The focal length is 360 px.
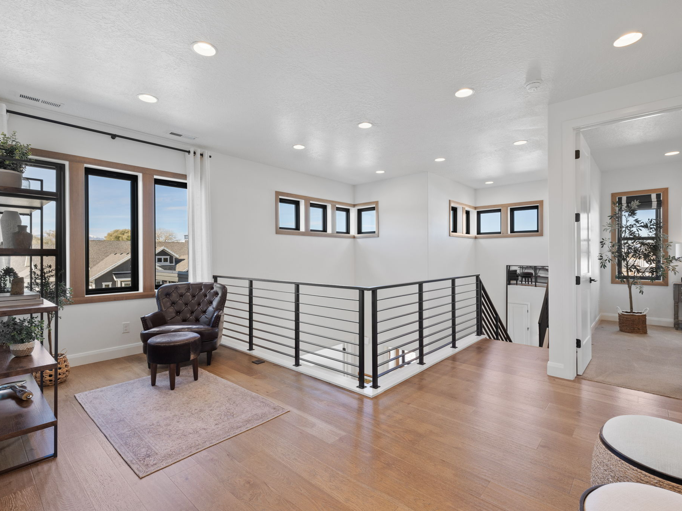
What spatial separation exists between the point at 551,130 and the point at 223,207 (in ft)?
13.6

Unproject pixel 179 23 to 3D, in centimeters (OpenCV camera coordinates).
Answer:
(-101, -146, 225)

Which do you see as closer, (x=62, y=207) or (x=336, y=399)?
(x=336, y=399)

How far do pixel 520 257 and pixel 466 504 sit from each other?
20.5 feet

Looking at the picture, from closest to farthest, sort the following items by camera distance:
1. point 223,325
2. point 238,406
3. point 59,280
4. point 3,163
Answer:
point 3,163, point 238,406, point 59,280, point 223,325

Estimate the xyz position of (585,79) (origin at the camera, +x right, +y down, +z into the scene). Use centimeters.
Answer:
(202, -145, 293)

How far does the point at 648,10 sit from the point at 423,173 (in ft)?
13.7

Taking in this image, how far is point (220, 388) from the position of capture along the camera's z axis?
10.6 feet

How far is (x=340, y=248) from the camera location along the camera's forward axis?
23.3 ft

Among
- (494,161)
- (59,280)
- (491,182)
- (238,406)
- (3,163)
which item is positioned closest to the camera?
(3,163)

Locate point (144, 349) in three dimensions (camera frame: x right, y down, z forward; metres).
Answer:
(-1.94, 0.92, 3.54)

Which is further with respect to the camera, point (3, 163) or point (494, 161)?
point (494, 161)

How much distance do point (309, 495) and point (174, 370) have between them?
1.94 meters

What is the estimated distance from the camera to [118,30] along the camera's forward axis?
232 cm

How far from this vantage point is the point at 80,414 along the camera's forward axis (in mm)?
2733

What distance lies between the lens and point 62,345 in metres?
3.80

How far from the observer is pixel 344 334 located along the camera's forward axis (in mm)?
6805

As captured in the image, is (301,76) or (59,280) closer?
(301,76)

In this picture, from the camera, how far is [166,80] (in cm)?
298

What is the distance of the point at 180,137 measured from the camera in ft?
14.7

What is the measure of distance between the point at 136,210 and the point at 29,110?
1.35 metres

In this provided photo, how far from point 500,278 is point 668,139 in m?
3.61

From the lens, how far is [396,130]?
4193mm
